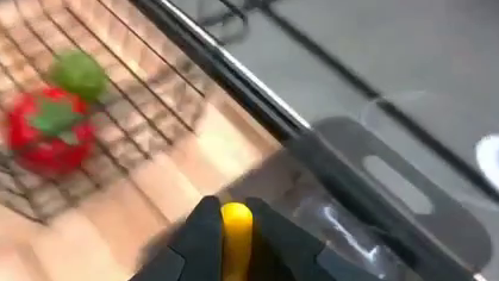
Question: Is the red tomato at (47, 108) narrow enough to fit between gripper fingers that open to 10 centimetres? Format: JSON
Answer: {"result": true}

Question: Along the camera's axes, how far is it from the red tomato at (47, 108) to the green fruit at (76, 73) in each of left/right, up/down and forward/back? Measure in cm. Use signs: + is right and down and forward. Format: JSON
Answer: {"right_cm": 0.3, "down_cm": -3.8, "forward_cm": 5.8}

